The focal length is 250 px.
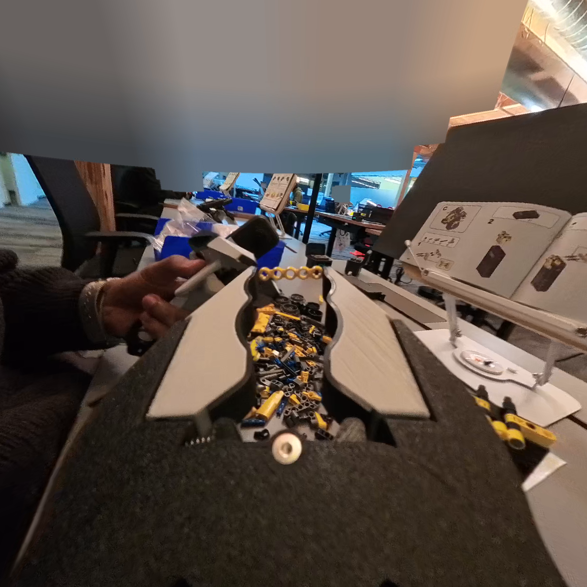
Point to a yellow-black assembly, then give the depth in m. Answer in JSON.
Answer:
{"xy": [514, 425], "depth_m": 0.158}

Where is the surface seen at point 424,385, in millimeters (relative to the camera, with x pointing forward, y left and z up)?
(70, -37, -26)

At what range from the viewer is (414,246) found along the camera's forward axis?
463 millimetres

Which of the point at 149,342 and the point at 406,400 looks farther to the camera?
the point at 149,342

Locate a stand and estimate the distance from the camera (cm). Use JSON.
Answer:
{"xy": [451, 318], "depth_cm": 46.7}

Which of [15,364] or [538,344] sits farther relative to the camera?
[538,344]

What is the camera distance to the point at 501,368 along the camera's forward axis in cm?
41.6

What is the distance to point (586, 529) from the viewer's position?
0.211 meters

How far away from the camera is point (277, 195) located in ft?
4.661

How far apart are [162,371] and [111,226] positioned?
6.763ft

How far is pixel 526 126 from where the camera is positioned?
0.382m

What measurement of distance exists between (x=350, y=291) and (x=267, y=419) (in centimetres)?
20.0

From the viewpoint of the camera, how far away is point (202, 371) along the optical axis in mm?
74

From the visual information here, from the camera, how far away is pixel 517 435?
0.148 meters

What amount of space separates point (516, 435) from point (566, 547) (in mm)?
151

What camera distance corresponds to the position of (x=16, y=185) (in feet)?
12.633

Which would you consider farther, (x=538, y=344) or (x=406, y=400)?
(x=538, y=344)

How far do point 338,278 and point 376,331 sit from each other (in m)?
0.038

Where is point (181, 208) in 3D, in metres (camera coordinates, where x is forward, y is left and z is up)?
(0.663, 0.302, 0.229)

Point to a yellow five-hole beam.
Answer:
(289, 273)
